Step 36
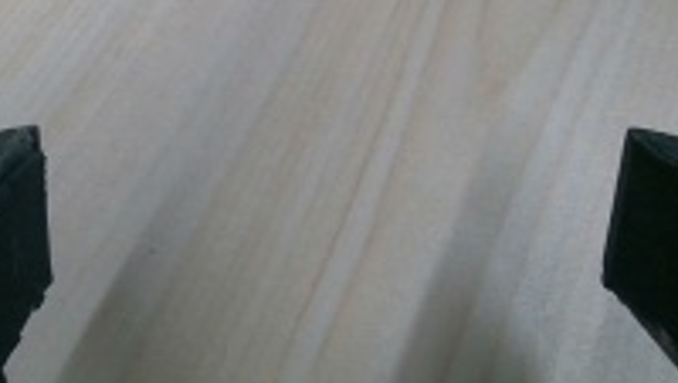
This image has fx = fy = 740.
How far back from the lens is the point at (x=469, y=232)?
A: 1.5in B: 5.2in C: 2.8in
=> B
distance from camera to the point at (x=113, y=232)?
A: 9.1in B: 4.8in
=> B
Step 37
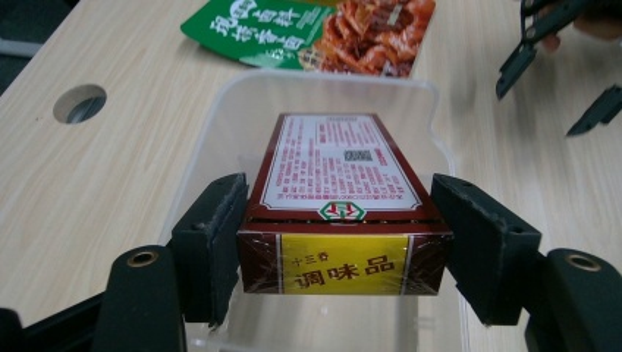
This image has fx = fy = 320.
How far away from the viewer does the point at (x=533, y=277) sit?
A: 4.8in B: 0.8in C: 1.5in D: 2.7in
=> D
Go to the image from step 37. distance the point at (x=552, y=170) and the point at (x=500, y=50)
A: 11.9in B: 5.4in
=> B
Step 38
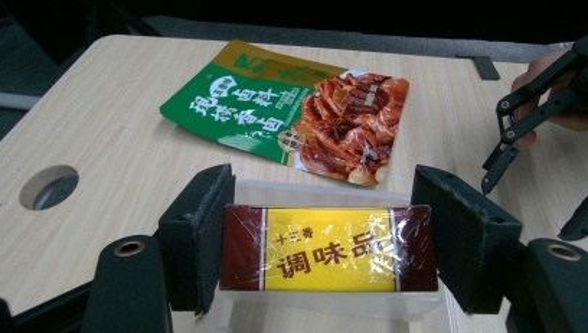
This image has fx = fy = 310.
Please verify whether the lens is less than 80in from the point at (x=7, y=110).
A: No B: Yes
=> B
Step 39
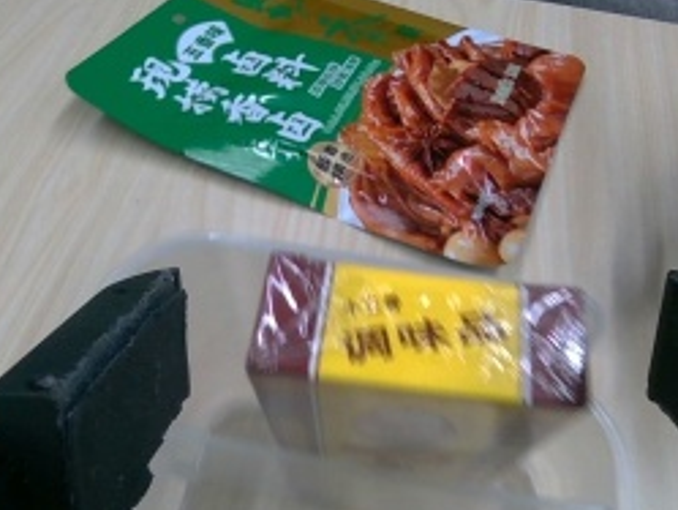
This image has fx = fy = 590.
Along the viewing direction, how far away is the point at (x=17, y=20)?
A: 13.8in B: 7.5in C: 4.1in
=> A
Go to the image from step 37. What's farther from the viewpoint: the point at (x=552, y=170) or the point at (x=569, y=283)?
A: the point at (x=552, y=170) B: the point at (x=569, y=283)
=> A
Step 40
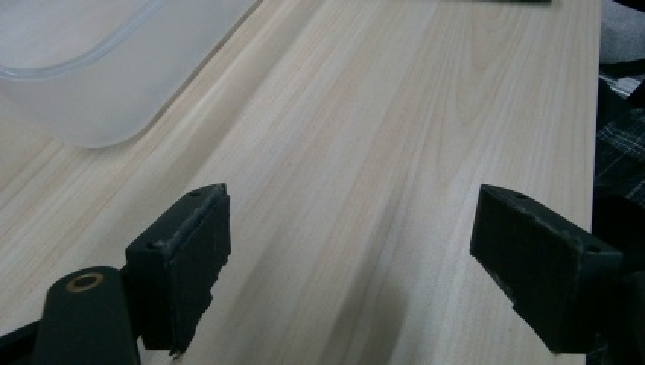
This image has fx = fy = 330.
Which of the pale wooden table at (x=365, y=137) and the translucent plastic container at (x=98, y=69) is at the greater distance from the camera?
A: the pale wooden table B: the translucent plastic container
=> A
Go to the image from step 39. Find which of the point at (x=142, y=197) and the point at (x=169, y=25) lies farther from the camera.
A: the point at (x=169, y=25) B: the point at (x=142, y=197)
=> A
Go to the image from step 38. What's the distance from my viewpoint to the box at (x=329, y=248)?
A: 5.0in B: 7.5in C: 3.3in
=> C
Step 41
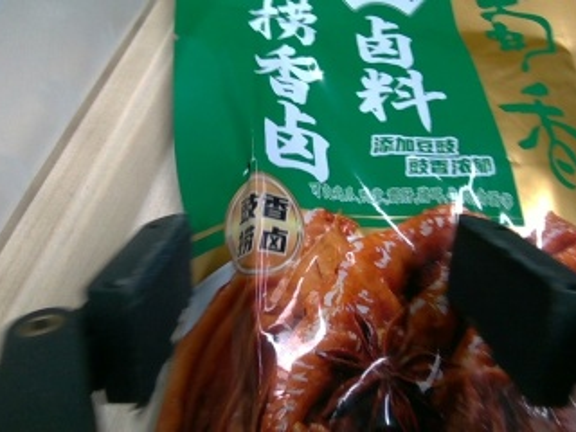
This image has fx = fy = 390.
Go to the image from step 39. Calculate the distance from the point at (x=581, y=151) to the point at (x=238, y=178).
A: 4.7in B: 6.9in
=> B
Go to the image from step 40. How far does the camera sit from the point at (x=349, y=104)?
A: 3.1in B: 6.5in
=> B
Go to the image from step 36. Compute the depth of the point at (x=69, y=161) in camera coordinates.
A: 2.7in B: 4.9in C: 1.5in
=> B
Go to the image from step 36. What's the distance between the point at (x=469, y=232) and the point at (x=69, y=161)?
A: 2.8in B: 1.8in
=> A
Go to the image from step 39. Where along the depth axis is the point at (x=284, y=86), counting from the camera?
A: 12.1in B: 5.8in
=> A
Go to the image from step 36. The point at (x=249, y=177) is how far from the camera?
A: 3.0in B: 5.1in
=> B
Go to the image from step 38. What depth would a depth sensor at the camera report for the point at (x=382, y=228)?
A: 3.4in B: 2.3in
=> A
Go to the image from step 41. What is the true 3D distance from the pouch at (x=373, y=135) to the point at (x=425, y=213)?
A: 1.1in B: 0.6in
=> A
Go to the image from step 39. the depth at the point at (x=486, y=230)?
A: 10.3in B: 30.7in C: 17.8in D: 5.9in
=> A
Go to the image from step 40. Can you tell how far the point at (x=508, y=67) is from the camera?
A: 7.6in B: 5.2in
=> A
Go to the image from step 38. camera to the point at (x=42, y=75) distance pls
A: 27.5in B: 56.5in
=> B
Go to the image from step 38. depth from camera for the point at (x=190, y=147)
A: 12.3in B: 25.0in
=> A
